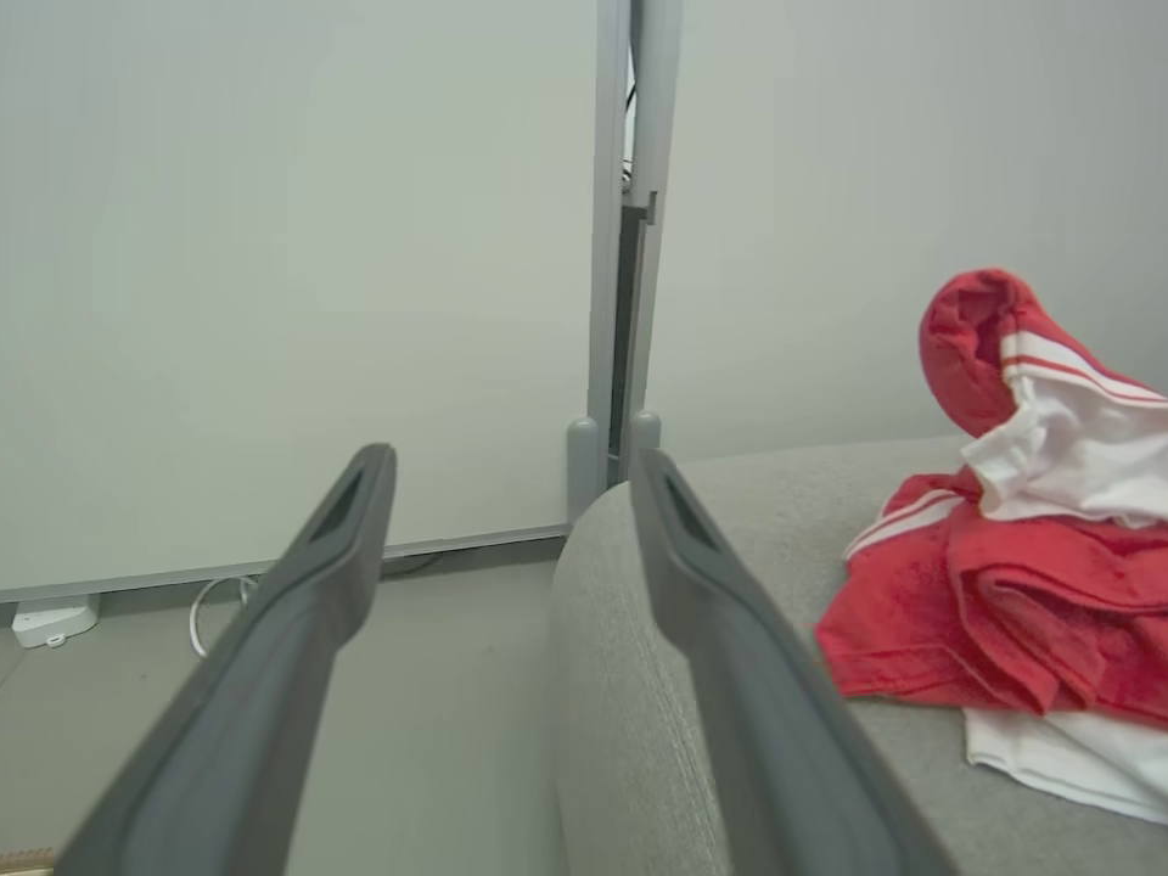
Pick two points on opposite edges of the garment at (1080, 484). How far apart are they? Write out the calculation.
Real size ≈ 14.4 cm
Edge pixels: (1054, 709), (1095, 360)
Size in the image = √((1095 - 1054)² + (709 - 360)²) = 351 px
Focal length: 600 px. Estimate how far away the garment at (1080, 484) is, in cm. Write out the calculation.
Depth = focal length × real size / size in the image = 600 × 14.4 / 351 = 24.6 cm
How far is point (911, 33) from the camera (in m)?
0.554
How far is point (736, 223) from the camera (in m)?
0.632
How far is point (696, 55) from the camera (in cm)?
54.5
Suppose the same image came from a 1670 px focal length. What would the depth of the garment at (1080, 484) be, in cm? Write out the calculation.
Depth = focal length × real size / size in the image = 1670 × 14.4 / 351 = 68.5 cm
